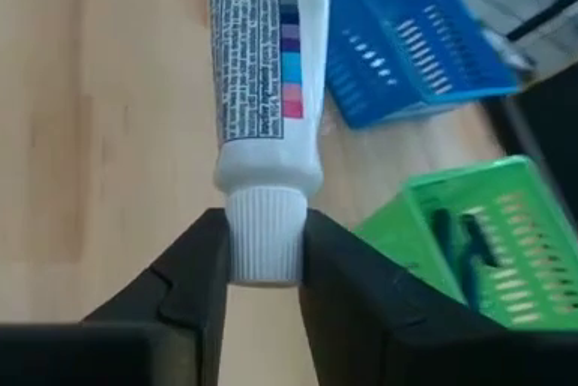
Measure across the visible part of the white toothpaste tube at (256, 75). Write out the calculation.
Actual size ≈ 2.4 cm
Endpoints: (215, 73), (323, 80)
Size in pixels = √((323 - 215)² + (80 - 73)²) = 108 px
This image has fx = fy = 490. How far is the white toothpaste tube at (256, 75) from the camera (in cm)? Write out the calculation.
Distance = focal length × actual size / size in pixels = 490 × 2.4 / 108 = 10.9 cm
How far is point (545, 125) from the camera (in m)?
2.129
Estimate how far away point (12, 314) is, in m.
0.152
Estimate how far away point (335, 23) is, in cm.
30.2
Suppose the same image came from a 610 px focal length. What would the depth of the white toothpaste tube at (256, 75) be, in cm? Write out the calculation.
Distance = focal length × actual size / size in pixels = 610 × 2.4 / 108 = 13.6 cm
